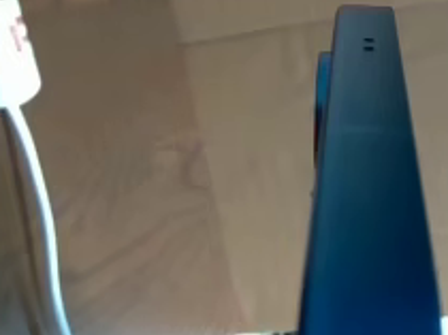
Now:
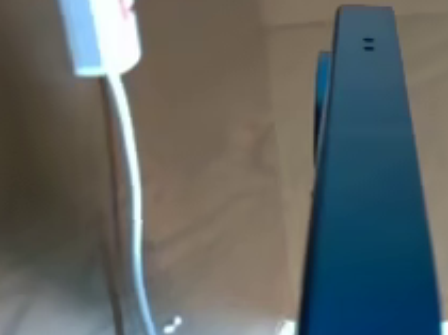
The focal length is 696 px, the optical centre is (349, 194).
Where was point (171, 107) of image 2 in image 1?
[84, 133]
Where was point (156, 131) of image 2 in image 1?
[69, 158]
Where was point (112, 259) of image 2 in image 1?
[29, 293]
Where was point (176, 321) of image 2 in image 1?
out of view
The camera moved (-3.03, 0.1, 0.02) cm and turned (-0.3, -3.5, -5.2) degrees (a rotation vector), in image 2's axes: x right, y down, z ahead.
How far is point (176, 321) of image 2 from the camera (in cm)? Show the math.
Same point in image 1: out of view, so can't triangulate
Depth by eye ≈ 60.7 cm
